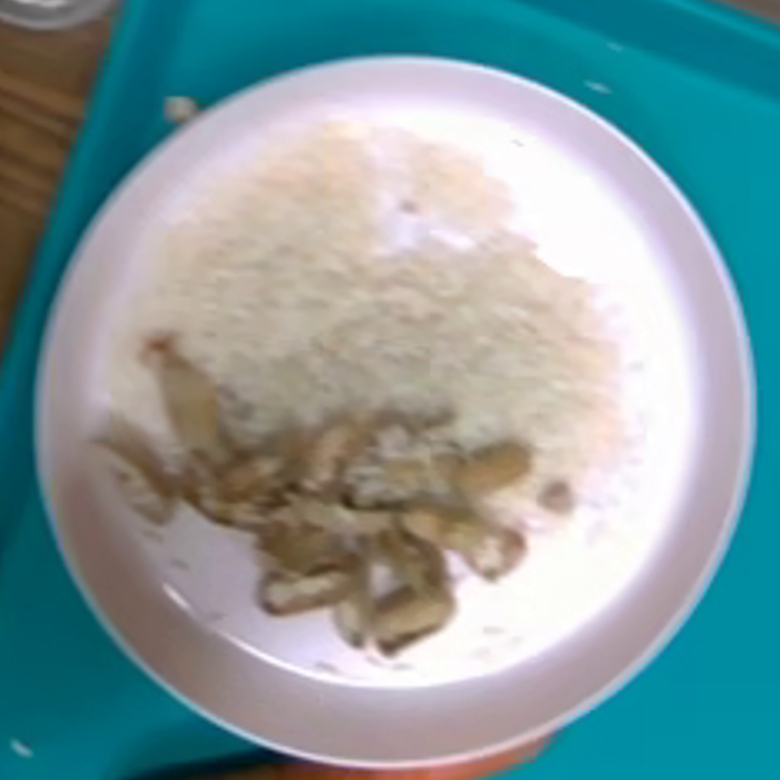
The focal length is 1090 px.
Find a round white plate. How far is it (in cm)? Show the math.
Position in the image: (551, 635)
Edge pixels: (38, 411), (751, 411)
Size in the image = 751 - 38 = 713 px
Physical size ≈ 18.9 cm
Distance = focal length · physical size / size in the image = 1090 · 18.9 / 713 = 28.9 cm
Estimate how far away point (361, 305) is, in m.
0.289
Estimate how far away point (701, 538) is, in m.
0.298
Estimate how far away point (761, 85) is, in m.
0.305
